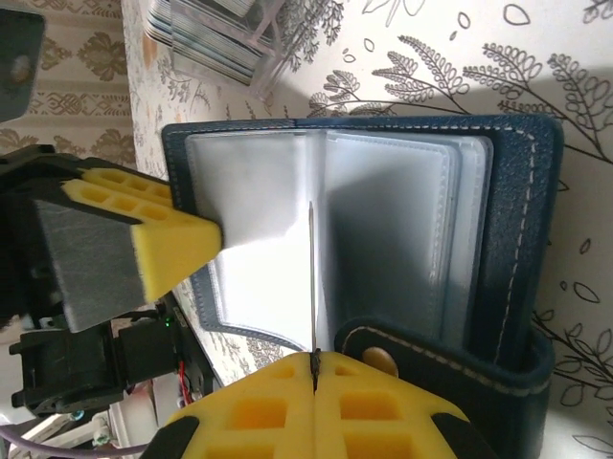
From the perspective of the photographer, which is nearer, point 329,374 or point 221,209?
point 329,374

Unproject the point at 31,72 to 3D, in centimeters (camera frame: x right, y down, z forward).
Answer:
(-11.2, -6.3, 14.9)

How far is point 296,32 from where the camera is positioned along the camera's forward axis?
0.497 feet

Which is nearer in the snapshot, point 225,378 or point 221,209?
point 221,209

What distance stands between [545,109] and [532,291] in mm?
38

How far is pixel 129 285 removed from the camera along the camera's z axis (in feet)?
0.484

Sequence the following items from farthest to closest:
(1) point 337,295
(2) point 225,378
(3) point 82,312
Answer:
1. (2) point 225,378
2. (3) point 82,312
3. (1) point 337,295

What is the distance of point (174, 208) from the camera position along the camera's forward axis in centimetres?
16.7

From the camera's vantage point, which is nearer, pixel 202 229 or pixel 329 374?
pixel 329 374

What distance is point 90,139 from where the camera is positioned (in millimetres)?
587

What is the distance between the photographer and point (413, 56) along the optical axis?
0.343ft

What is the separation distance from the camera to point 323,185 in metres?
0.128

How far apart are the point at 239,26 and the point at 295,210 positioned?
0.072 metres

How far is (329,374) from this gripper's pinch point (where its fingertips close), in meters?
0.017

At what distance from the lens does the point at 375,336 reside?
85mm

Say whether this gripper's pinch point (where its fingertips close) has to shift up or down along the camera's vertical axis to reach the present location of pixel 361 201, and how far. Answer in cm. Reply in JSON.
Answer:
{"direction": "up", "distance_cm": 4.4}

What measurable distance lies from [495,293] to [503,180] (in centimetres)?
2.3

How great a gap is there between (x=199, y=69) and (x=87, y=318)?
11.1 centimetres

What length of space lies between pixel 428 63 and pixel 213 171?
0.095 m

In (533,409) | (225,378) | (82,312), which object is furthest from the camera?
(225,378)

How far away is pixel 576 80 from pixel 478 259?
0.040m

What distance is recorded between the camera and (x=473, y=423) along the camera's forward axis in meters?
0.071

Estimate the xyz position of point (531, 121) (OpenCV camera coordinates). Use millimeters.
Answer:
(40, -20, 67)

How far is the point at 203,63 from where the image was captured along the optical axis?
14.9 cm

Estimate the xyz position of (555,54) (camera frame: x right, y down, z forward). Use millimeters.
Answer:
(50, -35, 75)

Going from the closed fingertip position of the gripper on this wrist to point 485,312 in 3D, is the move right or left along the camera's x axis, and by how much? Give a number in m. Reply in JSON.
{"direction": "right", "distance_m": 0.036}

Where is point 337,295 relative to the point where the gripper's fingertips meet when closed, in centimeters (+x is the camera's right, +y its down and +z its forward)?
(0.9, -1.3, 3.6)
